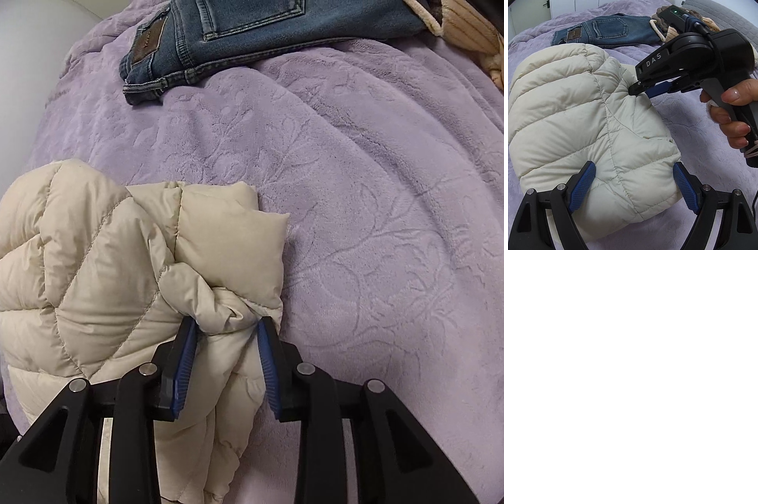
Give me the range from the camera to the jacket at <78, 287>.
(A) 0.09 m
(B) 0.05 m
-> A
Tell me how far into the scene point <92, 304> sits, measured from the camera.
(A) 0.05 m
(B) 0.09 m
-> B
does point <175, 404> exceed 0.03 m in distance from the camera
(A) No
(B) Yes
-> B
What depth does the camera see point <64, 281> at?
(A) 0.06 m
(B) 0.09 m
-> B
